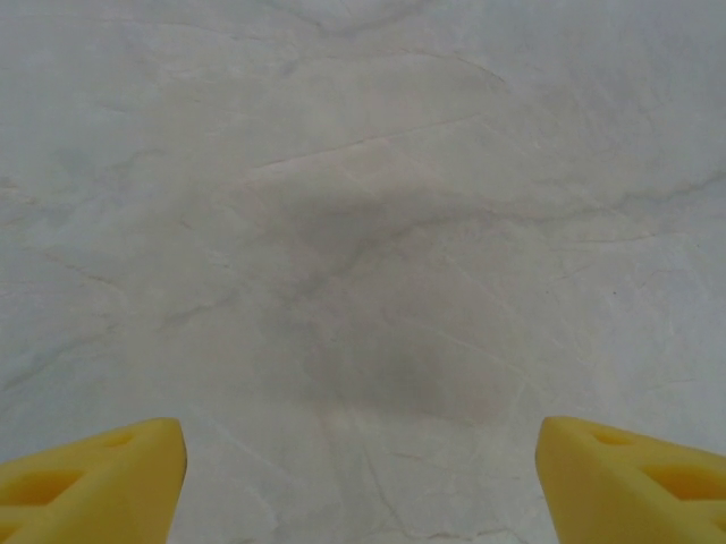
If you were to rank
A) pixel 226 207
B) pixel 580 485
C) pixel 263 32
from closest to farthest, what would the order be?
pixel 580 485 → pixel 226 207 → pixel 263 32

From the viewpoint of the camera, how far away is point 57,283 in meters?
0.195

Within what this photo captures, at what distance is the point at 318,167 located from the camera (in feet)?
0.645

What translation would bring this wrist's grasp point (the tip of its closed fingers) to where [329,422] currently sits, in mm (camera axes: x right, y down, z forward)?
(-11, 22, 78)

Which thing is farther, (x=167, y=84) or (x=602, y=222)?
(x=167, y=84)

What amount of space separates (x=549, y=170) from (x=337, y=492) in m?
0.154

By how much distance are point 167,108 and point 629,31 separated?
21.6 cm

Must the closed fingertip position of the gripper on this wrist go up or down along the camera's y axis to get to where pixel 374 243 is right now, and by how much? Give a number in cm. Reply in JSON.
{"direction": "up", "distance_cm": 4.8}

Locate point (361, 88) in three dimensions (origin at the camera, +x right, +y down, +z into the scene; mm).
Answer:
(2, -85, 204)

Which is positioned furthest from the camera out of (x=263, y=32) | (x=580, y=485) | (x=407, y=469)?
(x=263, y=32)

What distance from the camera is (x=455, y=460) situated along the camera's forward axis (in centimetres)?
16.3

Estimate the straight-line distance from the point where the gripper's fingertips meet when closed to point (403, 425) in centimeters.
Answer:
8.0

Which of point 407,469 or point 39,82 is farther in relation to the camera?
point 39,82

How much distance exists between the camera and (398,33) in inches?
8.25

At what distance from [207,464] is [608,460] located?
0.483 ft

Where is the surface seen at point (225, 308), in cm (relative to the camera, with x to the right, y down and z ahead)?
(-5.5, 1.5, 18.5)

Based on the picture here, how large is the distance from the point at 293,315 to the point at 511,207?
0.100 m

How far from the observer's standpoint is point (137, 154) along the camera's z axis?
20.7 cm

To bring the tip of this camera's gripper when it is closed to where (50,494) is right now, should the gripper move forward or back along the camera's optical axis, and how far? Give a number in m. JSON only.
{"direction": "back", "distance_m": 0.021}

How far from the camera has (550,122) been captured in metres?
0.191

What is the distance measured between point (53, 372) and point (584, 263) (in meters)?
0.223

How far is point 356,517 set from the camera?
0.530ft

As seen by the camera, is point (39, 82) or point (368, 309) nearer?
point (368, 309)

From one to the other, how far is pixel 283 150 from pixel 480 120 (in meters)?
0.088

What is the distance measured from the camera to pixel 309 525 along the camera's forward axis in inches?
6.39

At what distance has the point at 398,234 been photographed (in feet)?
0.610

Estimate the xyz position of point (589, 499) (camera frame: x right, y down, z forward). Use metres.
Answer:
(0.039, 0.038, 0.074)
